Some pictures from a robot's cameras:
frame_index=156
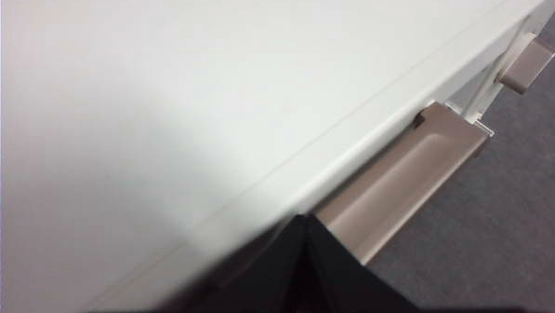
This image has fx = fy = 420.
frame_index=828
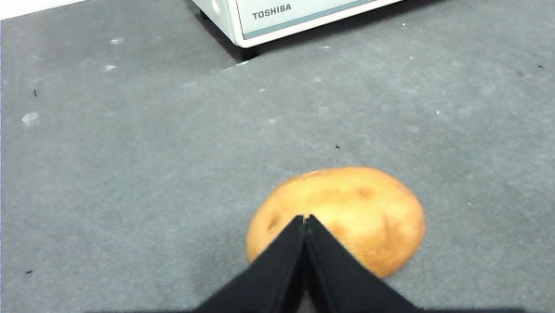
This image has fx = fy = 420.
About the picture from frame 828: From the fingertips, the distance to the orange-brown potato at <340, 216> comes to seven centimetres.
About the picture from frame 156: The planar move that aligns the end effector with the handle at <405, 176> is four centimetres right and zero centimetres up.
